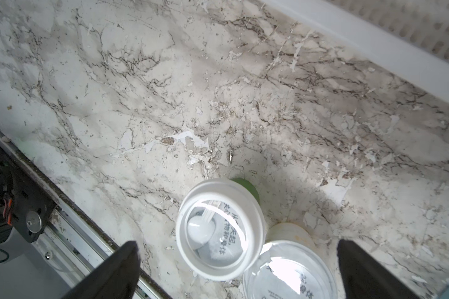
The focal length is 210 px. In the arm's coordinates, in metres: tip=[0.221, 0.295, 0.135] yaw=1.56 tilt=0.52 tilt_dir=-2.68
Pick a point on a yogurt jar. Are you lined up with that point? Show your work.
Yogurt jar: at (220, 221)
Going straight down, the gripper lands at: (255, 209)
Error right in the picture: about -0.026 m
Error up in the picture: about -0.009 m
Picture right, in the arm's axes = (cos(yaw), sin(yaw)) = (cos(1.56), sin(1.56)) = (0.011, 1.000)
Picture up, in the arm's axes = (-sin(yaw), cos(yaw)) = (-1.000, 0.011)
Move = error right * picture right + error up * picture up = -0.026 * (0.011, 1.000) + (-0.009) * (-1.000, 0.011) = (0.009, -0.026) m
Goal = tip + move = (0.221, 0.295) + (0.009, -0.026) = (0.230, 0.269) m
Distance to move = sqrt(0.009^2 + (-0.026)^2) = 0.028 m
Lined up (within 0.02 m)? 0.028 >= 0.02, so no
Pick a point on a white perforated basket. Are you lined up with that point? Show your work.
White perforated basket: at (433, 14)
Going straight down, the gripper lands at: (255, 209)
Error right in the picture: about 0.140 m
Error up in the picture: about 0.149 m
Picture right, in the arm's axes = (cos(yaw), sin(yaw)) = (cos(1.56), sin(1.56)) = (0.011, 1.000)
Picture up, in the arm's axes = (-sin(yaw), cos(yaw)) = (-1.000, 0.011)
Move = error right * picture right + error up * picture up = 0.140 * (0.011, 1.000) + 0.149 * (-1.000, 0.011) = (-0.147, 0.142) m
Goal = tip + move = (0.221, 0.295) + (-0.147, 0.142) = (0.074, 0.437) m
Distance to move = sqrt((-0.147)^2 + 0.142^2) = 0.204 m
Lined up (within 0.02 m)? 0.204 >= 0.02, so no
